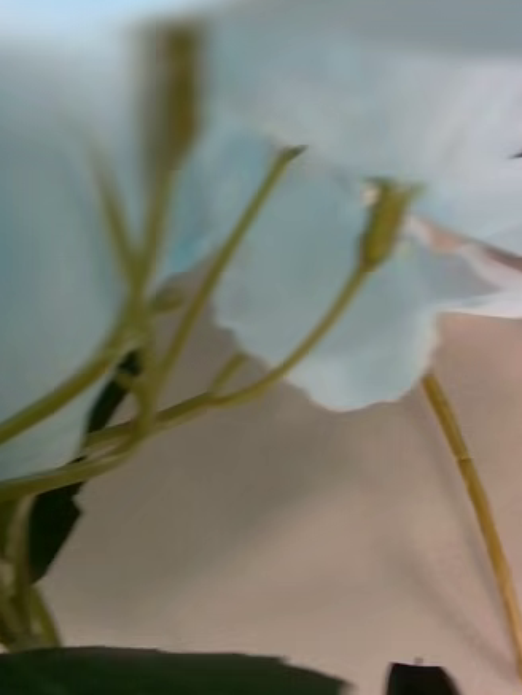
- depth reading for pixel [451, 657]: 12.8 centimetres.
- estimated depth of pixel [440, 551]: 12.8 centimetres.
- camera range to pixel [438, 536]: 12.8 centimetres.
